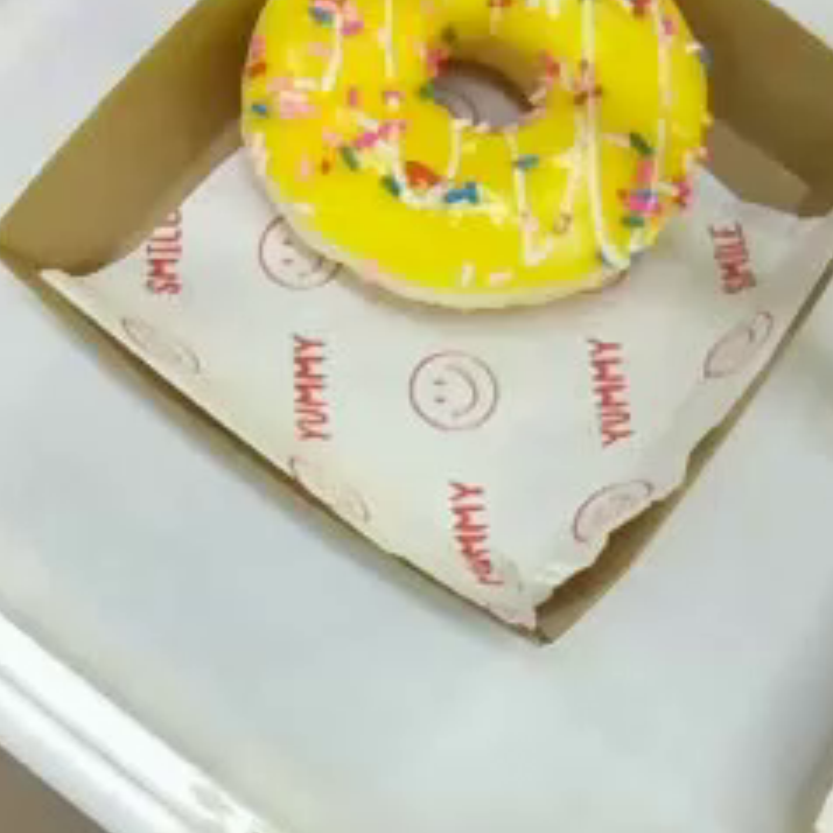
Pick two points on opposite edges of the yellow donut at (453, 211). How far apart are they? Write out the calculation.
True span ≈ 8.9 cm
Edges: (258, 33), (689, 166)
Span in pixels = √((689 − 258)² + (166 − 33)²) = 451 px
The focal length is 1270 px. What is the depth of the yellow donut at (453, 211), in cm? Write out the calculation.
Depth = focal length × true span / span in pixels = 1270 × 8.9 / 451 = 25.1 cm
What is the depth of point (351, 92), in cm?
23.0
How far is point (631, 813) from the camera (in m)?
0.238
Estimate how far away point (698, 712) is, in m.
0.242
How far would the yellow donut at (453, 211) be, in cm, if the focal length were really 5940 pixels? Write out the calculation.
Depth = focal length × true span / span in pixels = 5940 × 8.9 / 451 = 117.2 cm
